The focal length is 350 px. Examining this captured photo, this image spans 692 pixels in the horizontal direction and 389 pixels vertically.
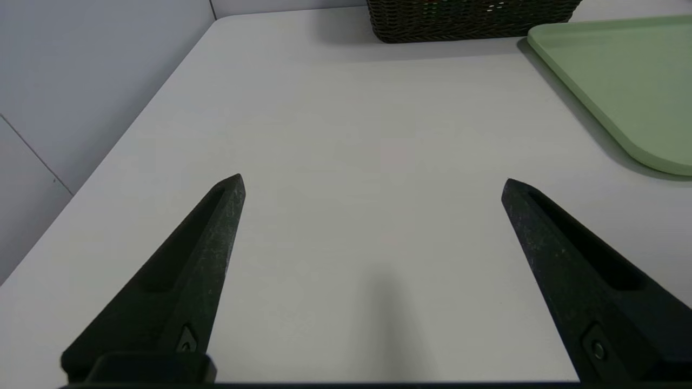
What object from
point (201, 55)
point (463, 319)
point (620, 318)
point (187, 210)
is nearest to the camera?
point (620, 318)

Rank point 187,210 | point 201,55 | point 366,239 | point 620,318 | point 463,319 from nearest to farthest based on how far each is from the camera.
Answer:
point 620,318, point 463,319, point 366,239, point 187,210, point 201,55

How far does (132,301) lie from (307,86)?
1.093 feet

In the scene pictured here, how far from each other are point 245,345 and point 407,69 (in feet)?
1.06

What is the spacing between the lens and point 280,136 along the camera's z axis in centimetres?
30.8

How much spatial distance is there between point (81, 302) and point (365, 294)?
167 mm

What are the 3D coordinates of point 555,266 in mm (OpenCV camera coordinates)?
(56, 19, 92)

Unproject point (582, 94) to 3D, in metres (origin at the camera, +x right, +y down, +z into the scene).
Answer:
(0.211, -0.091, 0.307)

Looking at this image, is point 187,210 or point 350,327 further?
point 187,210

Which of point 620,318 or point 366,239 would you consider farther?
point 366,239

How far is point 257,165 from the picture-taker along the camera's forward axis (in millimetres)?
283

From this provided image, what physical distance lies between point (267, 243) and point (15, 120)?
0.20m

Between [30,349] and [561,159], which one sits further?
[561,159]

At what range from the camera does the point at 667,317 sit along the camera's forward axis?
68mm

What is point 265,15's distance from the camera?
55.7 cm

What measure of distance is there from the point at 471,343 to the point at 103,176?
30.1 cm

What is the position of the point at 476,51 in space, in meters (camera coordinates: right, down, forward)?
(0.153, -0.170, 0.404)

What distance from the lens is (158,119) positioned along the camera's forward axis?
0.35m

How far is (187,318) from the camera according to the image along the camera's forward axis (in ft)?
0.24

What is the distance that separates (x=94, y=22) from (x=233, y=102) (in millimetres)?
140

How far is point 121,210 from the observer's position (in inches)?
10.07

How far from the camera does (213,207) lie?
10.0 centimetres

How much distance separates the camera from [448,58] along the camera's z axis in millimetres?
396
